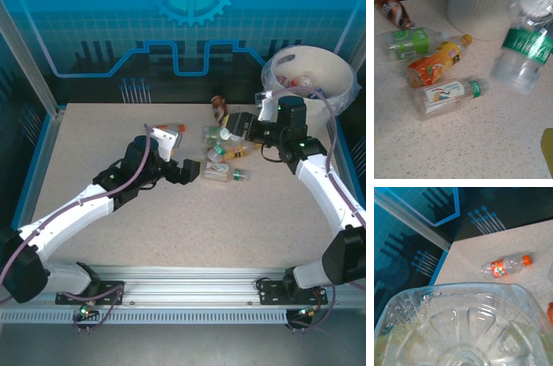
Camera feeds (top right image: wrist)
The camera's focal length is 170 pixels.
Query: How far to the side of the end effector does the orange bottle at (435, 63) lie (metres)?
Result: left: 0.046 m
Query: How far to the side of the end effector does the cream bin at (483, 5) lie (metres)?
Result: right: 0.064 m
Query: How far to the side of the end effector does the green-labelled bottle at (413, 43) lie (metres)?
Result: left: 0.100 m
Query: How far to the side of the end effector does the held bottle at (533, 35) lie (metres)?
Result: right: 0.057 m
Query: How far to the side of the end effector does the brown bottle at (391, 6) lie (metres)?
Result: left: 0.170 m
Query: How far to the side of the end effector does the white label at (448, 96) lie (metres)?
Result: left: 0.017 m
